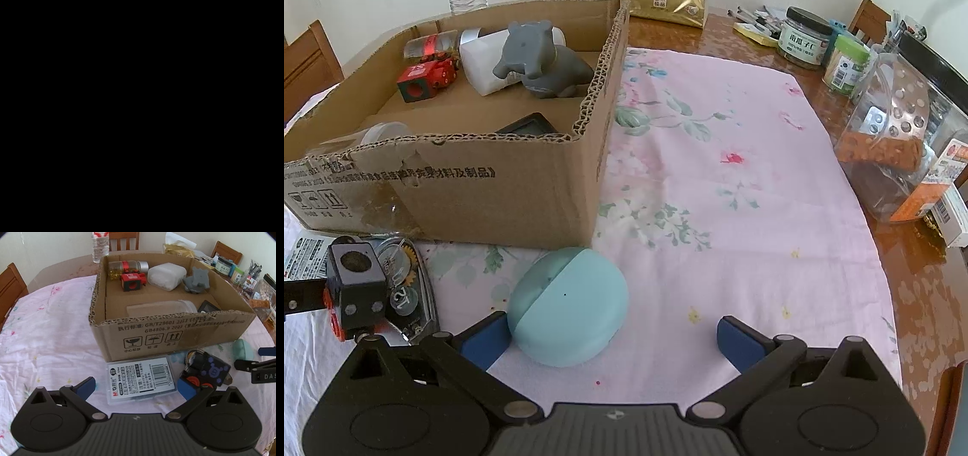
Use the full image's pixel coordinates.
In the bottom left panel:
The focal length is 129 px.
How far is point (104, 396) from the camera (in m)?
0.148
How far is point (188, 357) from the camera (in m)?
0.167
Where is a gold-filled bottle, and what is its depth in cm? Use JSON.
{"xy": [127, 267], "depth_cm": 24.3}
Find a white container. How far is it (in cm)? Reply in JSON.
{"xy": [166, 277], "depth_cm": 23.1}
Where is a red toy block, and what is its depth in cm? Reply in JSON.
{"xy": [131, 283], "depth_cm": 22.9}
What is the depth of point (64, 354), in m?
0.173
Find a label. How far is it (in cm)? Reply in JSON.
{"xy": [140, 381], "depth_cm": 15.1}
